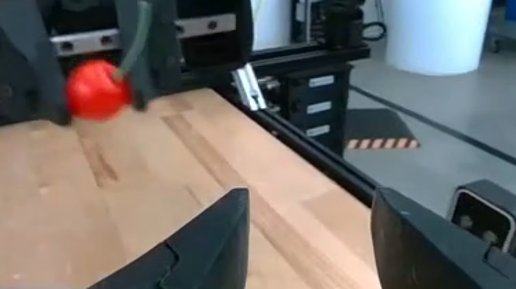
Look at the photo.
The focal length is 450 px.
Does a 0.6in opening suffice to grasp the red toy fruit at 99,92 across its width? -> No.
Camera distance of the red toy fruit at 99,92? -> Approximately 176mm.
